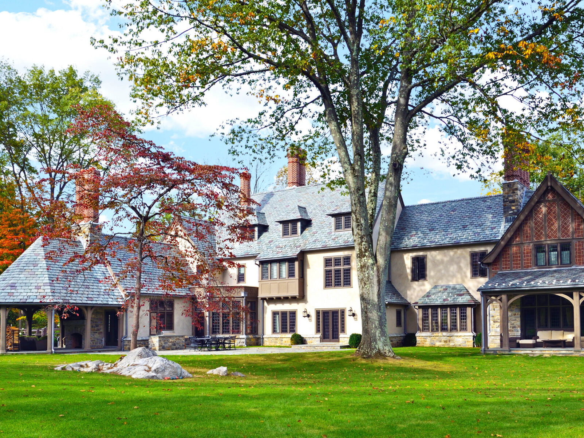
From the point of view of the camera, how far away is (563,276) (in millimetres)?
25779

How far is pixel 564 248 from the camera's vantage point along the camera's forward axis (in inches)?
1074

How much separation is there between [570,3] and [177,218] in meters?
14.8

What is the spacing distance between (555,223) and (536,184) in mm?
19724

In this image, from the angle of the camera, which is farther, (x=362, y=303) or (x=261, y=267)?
(x=261, y=267)

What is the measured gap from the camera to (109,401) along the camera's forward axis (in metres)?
10.9

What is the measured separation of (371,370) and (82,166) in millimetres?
30314

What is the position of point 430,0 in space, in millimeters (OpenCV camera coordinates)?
(4050, -6413, 17578)

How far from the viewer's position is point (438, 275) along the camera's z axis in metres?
33.2

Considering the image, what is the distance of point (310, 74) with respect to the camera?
2144 cm

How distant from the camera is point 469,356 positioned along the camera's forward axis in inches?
945

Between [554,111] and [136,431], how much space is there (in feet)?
58.9

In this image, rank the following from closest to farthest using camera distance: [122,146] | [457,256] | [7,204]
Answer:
[122,146]
[457,256]
[7,204]

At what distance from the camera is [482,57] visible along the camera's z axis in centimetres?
1881

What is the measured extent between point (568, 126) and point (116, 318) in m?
25.3

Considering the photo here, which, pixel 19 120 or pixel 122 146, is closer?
pixel 122 146

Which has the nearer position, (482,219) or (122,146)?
(122,146)

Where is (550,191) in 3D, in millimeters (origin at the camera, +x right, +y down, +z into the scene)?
(11912, -1259, 27478)

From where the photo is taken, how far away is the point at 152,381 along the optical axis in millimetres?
14729

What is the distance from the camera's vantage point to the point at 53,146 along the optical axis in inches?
1720

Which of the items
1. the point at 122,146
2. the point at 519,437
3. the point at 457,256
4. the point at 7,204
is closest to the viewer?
the point at 519,437

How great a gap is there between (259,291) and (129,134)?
18.5 meters

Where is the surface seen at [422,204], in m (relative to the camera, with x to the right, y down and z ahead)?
(8.03, -0.87, 36.91)
